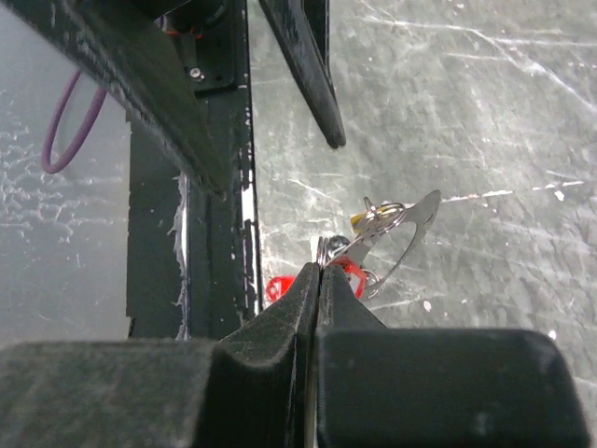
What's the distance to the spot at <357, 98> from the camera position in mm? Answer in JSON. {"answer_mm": 371}
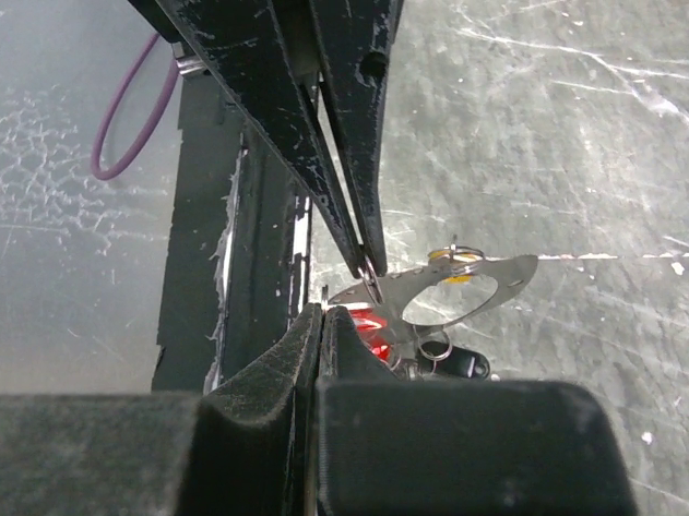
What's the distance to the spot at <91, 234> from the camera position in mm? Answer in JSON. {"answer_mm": 409}
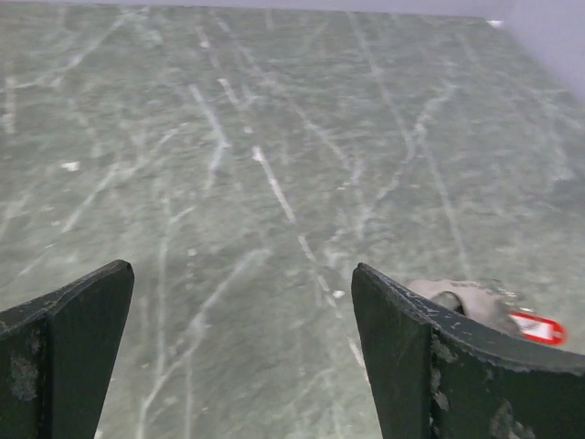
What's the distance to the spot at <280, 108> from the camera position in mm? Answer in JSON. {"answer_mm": 462}
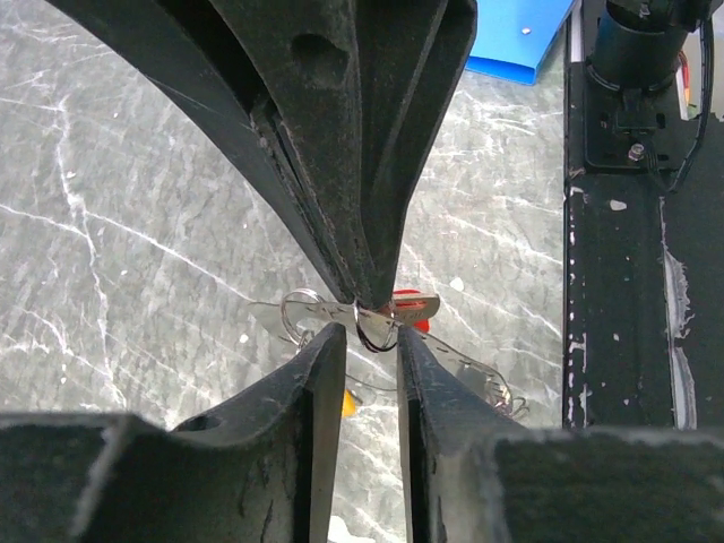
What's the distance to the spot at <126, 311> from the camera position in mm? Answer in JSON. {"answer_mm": 397}
